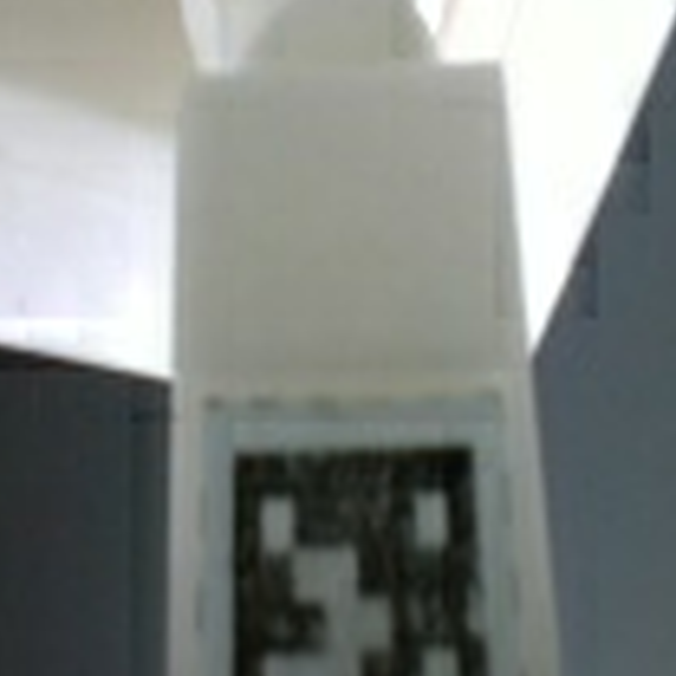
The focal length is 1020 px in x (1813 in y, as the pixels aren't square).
Relative to the camera, is pixel <22, 243> nearer than pixel <126, 386>? (Y/N) Answer: Y.
Pixel <562, 373> — depth in cm? Answer: About 20.9 centimeters from the camera.
Guess how far pixel <594, 81> is from the lens. Use cm. Answer: Somewhere near 13.7 centimeters.
At what distance from the camera does pixel <601, 451> appear in cm? Answer: Looks like 22.1 centimeters.
